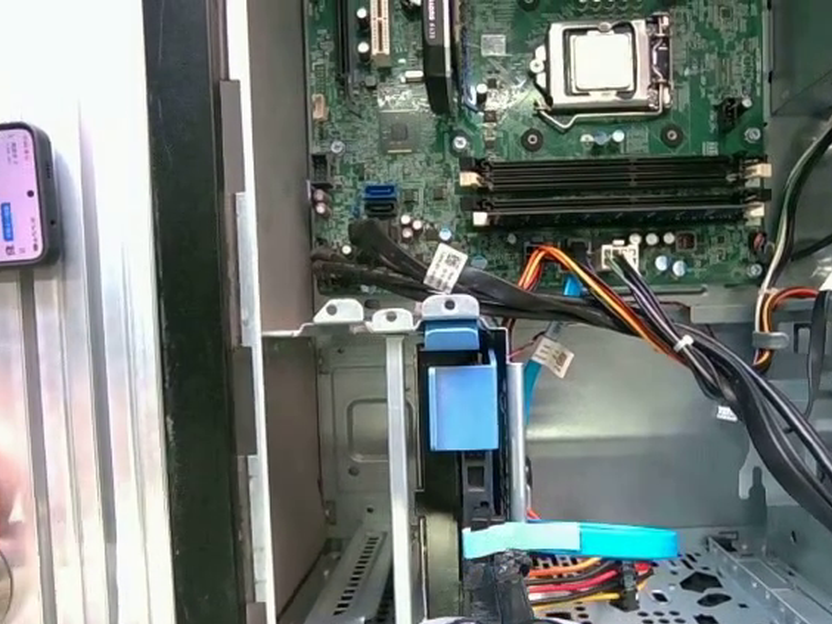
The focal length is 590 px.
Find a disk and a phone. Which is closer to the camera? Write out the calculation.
Disk: pixel (465, 401), depth ≈ 18.1 cm
Phone: pixel (14, 195), depth ≈ 32.3 cm
Comparison: 18.1 < 32.3
Closer: disk
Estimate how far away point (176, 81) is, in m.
0.160
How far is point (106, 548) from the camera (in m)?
0.348
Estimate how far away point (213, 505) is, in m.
0.165
